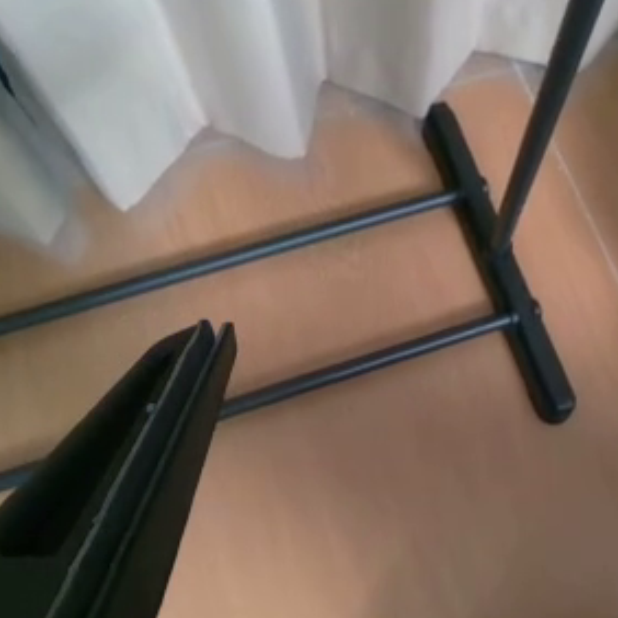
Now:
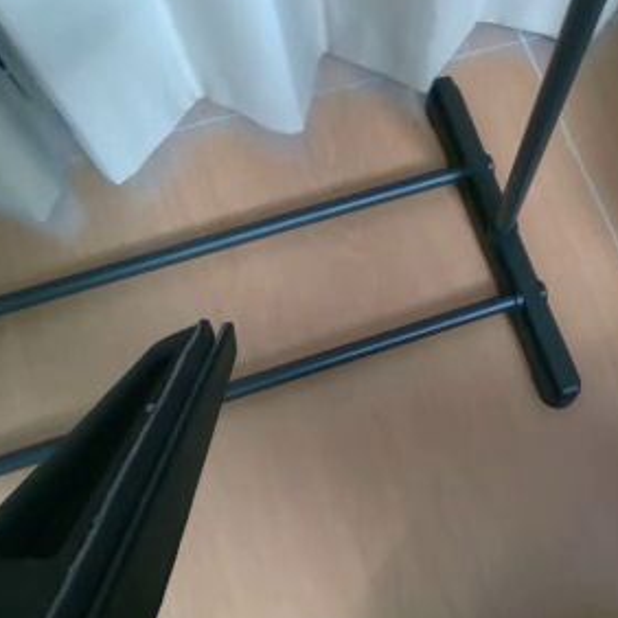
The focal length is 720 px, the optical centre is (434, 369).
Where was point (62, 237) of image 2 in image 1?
[66, 258]
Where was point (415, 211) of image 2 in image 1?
[412, 232]
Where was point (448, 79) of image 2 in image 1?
[444, 105]
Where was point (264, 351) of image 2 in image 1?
[263, 369]
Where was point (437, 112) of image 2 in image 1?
[433, 137]
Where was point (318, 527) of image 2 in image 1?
[317, 542]
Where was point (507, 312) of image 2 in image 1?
[502, 330]
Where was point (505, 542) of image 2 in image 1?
[501, 557]
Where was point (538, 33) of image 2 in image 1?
[530, 62]
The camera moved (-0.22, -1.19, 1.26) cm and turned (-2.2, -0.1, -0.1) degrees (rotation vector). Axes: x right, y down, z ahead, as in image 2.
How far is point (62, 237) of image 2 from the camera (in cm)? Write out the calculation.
In image 1: (66, 258)
Lens distortion: small
Corrected for the turn = (66, 258) rotated by (2.2, 0.1, 0.1) degrees = (65, 229)
Disparity in y = 229 - 237 = -8 px, too small to triangulate
Depth ≈ 78.5 cm
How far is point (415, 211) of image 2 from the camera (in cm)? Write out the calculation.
In image 1: (412, 232)
Lens distortion: small
Corrected for the turn = (412, 232) rotated by (2.2, 0.1, 0.1) degrees = (413, 203)
Disparity in y = 203 - 211 = -8 px, too small to triangulate
Depth ≈ 83.0 cm
